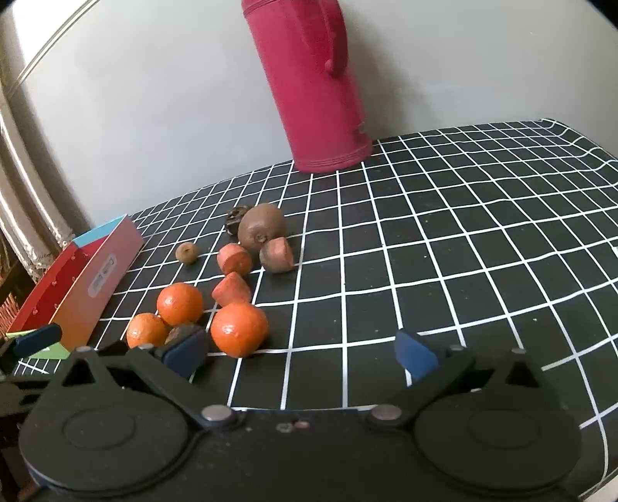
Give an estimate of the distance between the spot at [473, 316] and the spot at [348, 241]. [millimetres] 139 mm
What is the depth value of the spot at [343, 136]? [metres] 0.384 m
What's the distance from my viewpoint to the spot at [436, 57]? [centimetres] 37.5 cm
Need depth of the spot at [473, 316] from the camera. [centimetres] 16.8 cm
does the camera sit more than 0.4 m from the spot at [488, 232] no
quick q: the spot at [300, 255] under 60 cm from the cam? yes
